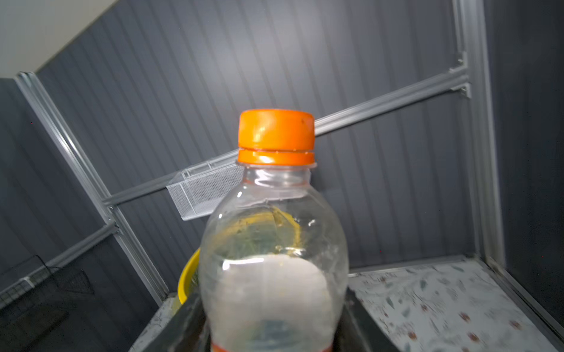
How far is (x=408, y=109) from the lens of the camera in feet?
1.62

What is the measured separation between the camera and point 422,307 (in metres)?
0.50

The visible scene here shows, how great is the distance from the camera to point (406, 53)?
453mm

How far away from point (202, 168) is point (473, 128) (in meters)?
0.71

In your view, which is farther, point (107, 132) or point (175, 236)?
point (175, 236)

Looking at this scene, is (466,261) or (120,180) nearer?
(466,261)

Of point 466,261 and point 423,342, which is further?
point 466,261

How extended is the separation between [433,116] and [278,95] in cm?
37.7

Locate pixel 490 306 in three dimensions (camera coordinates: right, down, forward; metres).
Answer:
(0.448, 0.263, 0.461)

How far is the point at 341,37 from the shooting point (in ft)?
1.51

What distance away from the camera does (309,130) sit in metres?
0.08

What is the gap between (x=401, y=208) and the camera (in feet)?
1.93

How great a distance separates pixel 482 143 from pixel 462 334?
38.3 cm

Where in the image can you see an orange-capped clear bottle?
[276,244]

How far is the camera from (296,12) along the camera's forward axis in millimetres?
455

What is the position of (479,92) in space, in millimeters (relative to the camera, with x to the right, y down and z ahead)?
(412, -165, 436)

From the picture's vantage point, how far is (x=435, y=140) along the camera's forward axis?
508 millimetres

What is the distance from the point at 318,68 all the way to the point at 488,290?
62.3 cm
